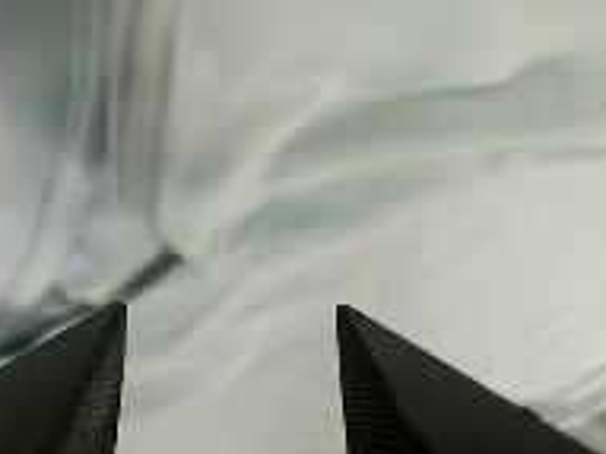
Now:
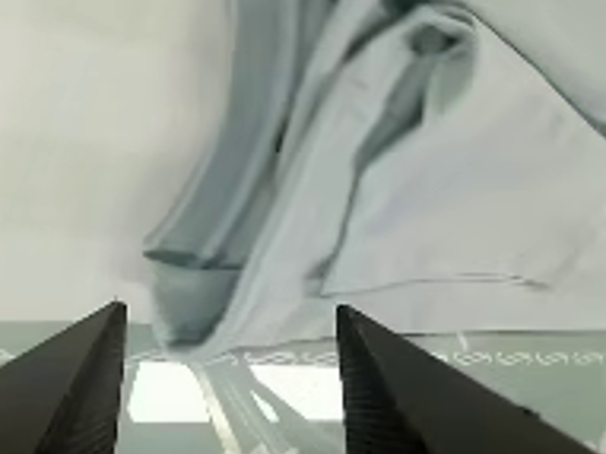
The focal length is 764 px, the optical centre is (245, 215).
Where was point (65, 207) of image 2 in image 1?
out of view
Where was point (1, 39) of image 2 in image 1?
out of view
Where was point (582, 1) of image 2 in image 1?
out of view
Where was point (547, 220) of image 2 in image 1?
out of view
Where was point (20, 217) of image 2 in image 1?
out of view
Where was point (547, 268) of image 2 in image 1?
out of view
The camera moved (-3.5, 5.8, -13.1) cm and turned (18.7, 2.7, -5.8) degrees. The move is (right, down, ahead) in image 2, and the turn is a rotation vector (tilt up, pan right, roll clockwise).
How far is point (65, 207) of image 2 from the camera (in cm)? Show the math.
In image 1: out of view, so can't triangulate
Depth ≈ 29.4 cm
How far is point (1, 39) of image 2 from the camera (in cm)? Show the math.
In image 1: out of view, so can't triangulate
Depth ≈ 25.8 cm
